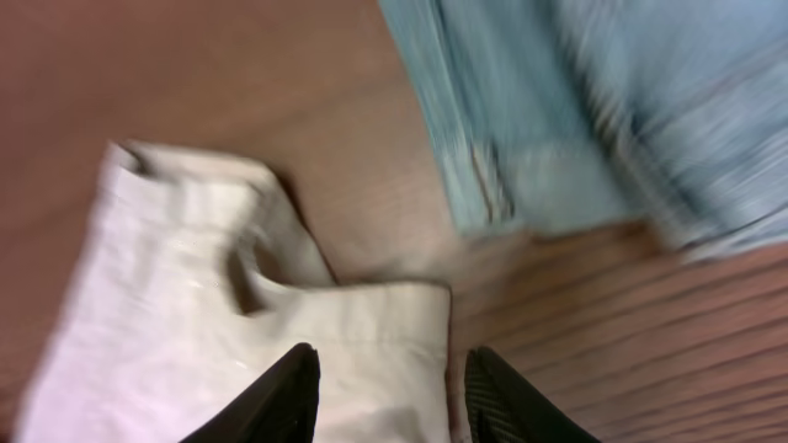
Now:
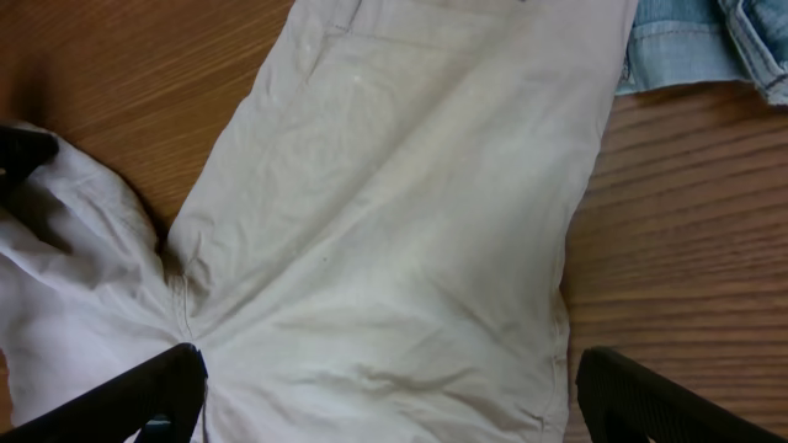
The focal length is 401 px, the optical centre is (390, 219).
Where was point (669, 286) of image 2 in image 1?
out of view
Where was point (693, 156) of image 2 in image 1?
[615, 300]
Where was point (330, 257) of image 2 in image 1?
out of view
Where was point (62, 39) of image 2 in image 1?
out of view
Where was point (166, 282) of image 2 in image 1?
out of view
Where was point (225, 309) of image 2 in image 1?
out of view
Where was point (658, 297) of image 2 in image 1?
out of view
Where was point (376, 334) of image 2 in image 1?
out of view
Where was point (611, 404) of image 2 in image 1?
on the gripper
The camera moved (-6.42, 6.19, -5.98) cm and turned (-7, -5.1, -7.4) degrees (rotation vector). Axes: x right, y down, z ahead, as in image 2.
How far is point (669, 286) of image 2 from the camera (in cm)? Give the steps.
Same point in image 1: out of view, so can't triangulate
Depth by eye ≈ 22.8 cm
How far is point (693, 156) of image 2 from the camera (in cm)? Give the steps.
Same point in image 1: (615, 300)
Lens distortion: small
With the camera's turn undone = (615, 300) rotated by (7, 5.1, 7.4) degrees = (649, 284)
Disparity in y = 284 - 156 = 128 px
Pixels from centre = 284 - 219 = 65 px
Depth = (focal length × move down - pixels from centre × move ahead) / disparity = (401 × 6.19 - 65 × (-5.98)) / 128 = (2482.19 - (-388.7)) / 128 = 2870.89 / 128 = 22.4 cm
